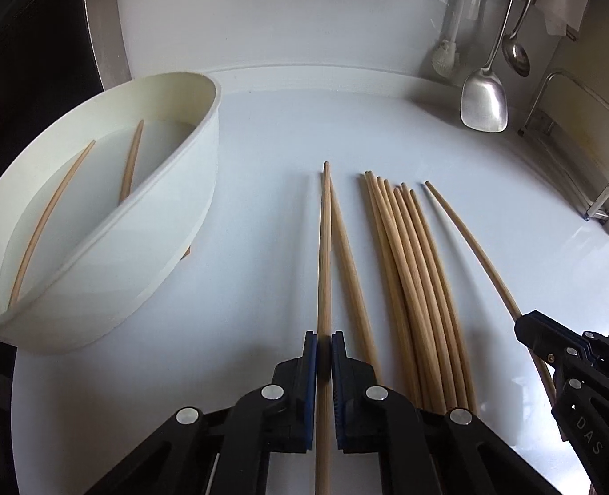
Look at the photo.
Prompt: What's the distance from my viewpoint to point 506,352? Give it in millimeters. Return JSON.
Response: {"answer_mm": 136}

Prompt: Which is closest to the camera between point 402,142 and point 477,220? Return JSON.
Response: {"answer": "point 477,220"}

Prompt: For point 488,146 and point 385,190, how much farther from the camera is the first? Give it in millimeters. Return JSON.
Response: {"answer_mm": 83}

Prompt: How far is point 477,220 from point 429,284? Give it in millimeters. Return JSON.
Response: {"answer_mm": 99}

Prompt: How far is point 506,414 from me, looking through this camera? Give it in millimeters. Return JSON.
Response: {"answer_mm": 110}

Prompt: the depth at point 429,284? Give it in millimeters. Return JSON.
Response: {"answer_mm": 160}

